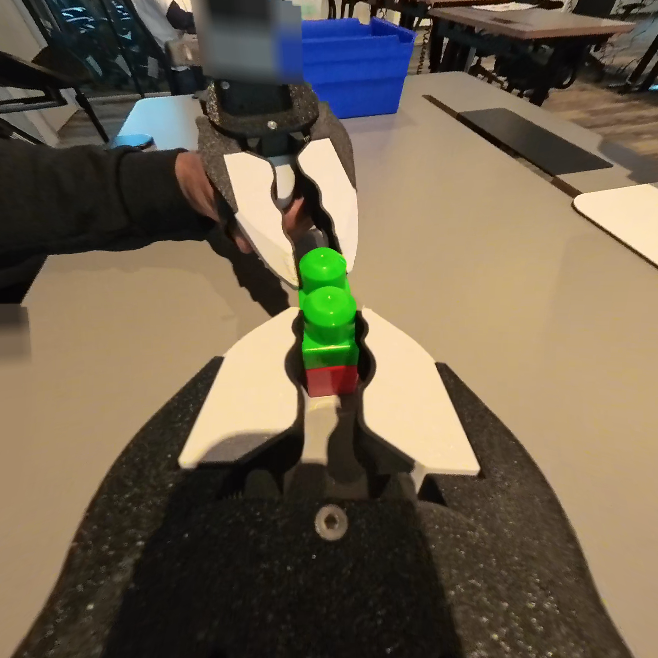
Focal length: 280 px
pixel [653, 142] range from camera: 231.8cm
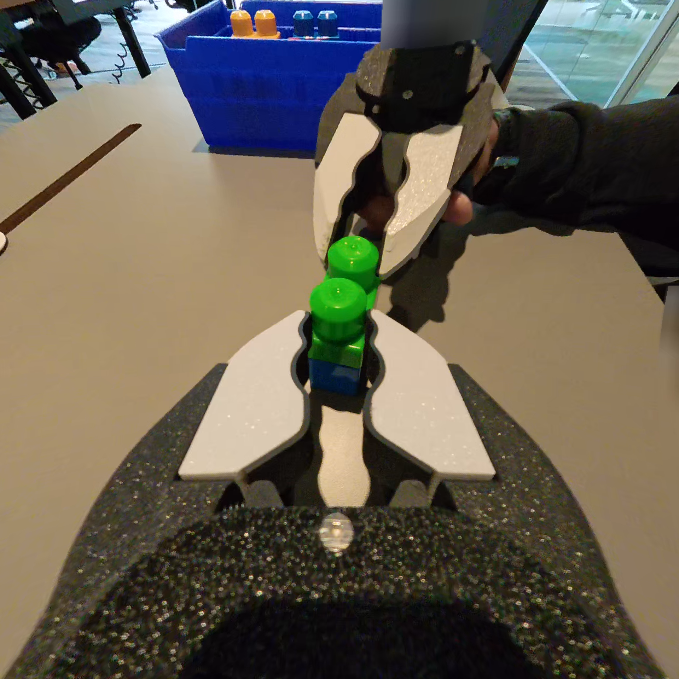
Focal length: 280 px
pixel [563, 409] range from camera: 18.0cm
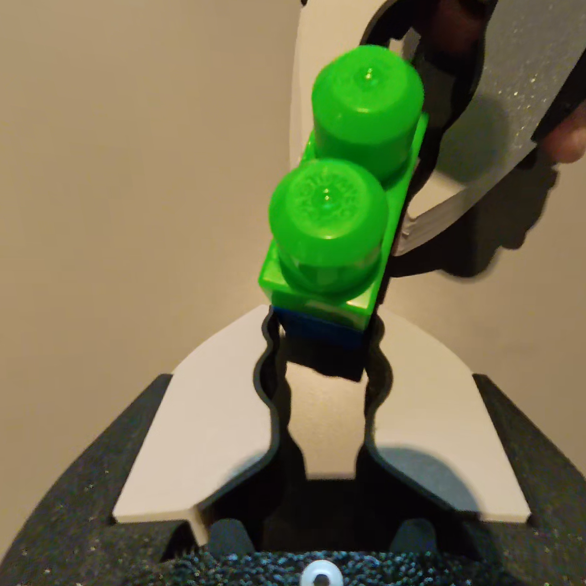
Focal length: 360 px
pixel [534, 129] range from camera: 10.4cm
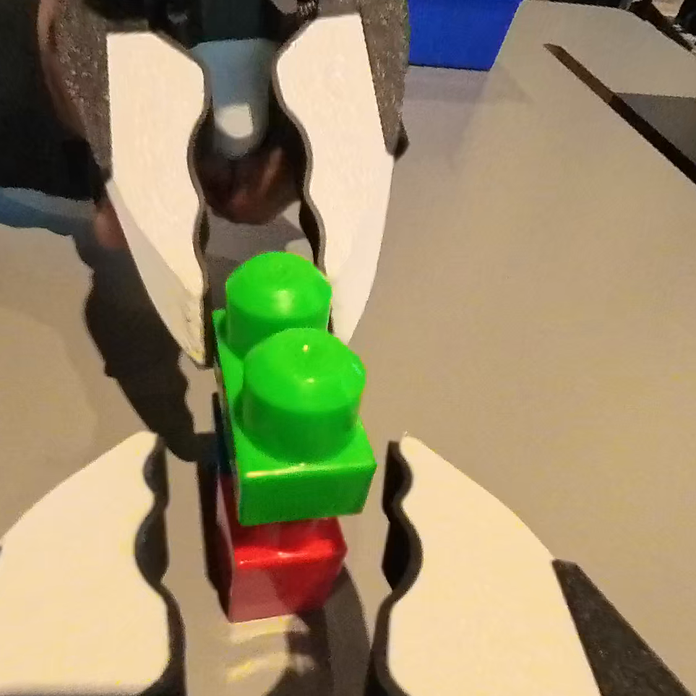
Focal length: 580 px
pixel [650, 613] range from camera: 19.9cm
